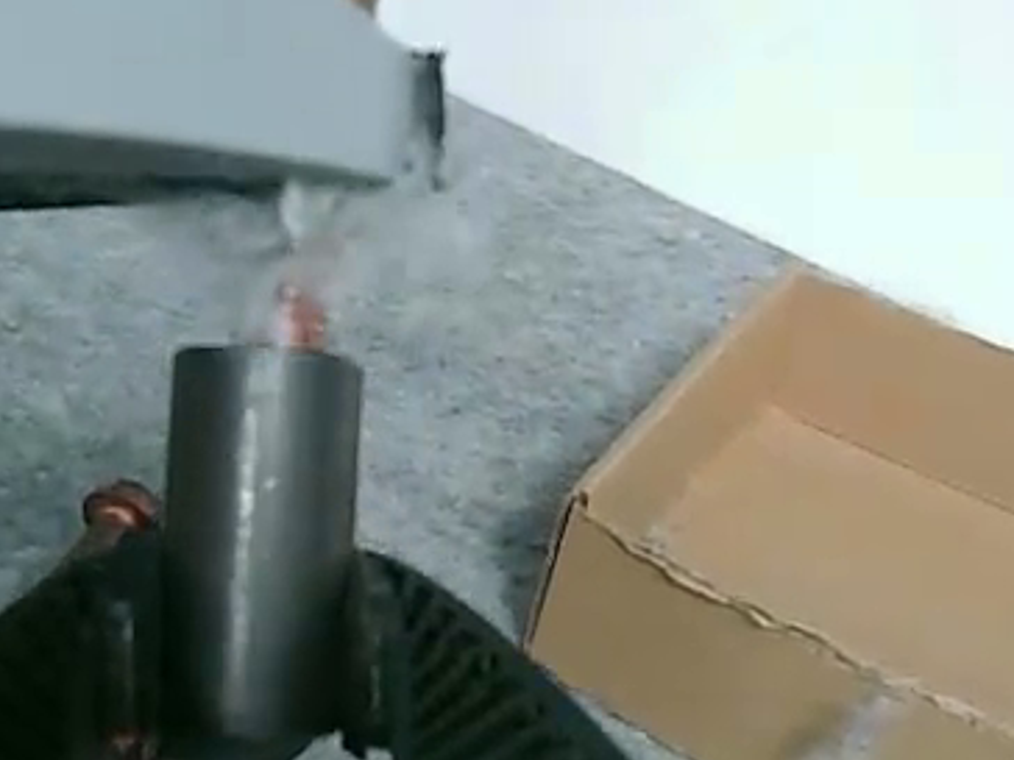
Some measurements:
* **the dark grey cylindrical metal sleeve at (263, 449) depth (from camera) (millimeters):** 105
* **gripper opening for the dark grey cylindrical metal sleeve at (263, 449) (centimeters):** 1.7
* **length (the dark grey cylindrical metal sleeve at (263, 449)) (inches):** 1.3
